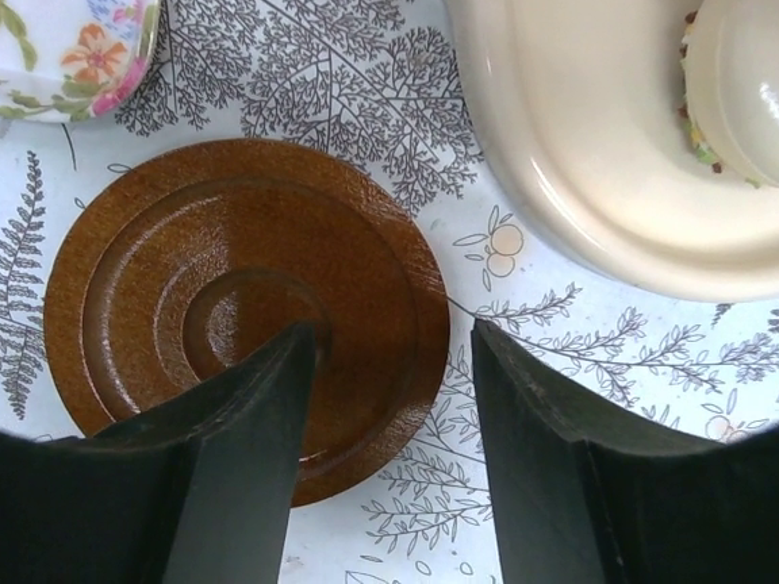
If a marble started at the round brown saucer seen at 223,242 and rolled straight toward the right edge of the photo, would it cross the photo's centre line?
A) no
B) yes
B
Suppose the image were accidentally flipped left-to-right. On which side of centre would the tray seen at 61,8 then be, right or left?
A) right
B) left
A
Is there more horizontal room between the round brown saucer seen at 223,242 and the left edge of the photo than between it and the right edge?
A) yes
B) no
B
